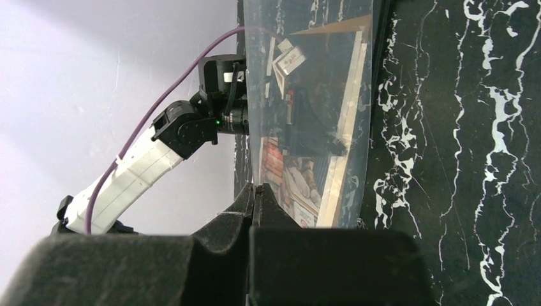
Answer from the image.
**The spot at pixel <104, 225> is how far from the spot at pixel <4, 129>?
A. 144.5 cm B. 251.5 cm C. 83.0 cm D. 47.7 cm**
D. 47.7 cm

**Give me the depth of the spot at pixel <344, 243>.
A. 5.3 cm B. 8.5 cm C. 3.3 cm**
C. 3.3 cm

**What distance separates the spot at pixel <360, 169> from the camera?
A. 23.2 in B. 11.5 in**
B. 11.5 in

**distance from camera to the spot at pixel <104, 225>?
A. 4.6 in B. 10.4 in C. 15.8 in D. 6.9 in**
C. 15.8 in

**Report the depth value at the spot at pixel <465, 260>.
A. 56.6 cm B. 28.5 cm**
B. 28.5 cm

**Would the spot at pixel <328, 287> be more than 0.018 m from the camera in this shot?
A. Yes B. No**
A. Yes

